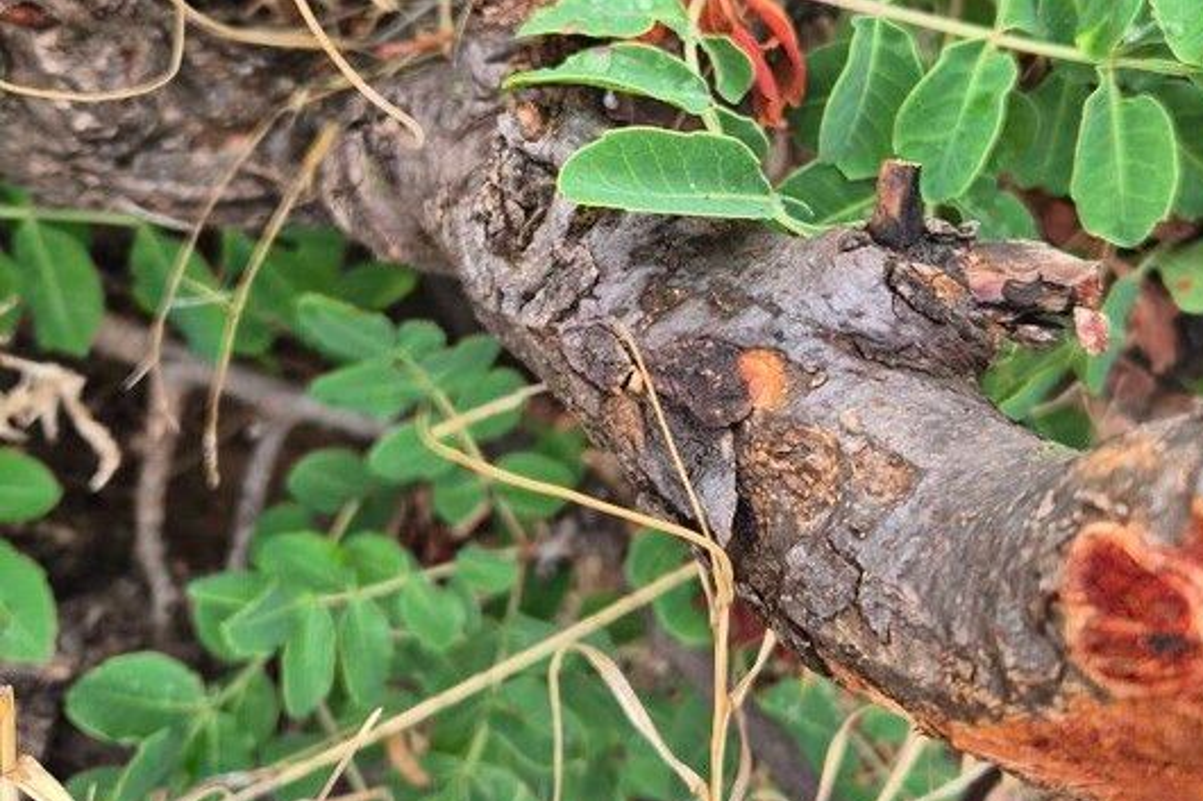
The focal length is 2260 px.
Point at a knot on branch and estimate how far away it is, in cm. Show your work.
Pixel: (983, 271)
Edges: (872, 216), (1106, 334)
Size in pixels = √((1106 - 872)² + (334 - 216)²) = 262 px
Physical size ≈ 3.9 cm
Depth = focal length · physical size / size in pixels = 2260 · 3.9 / 262 = 33.6 cm
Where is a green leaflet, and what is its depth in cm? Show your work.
Pixel: (670, 175)
Edges: (564, 164), (772, 189)
Size in pixels = √((772 - 564)² + (189 - 164)²) = 209 px
Physical size ≈ 3.2 cm
Depth = focal length · physical size / size in pixels = 2260 · 3.2 / 209 = 34.6 cm
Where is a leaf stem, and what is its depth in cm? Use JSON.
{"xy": [906, 14], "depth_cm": 39.4}
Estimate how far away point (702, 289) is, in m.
0.346
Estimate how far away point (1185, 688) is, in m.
0.272
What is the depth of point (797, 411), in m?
0.327
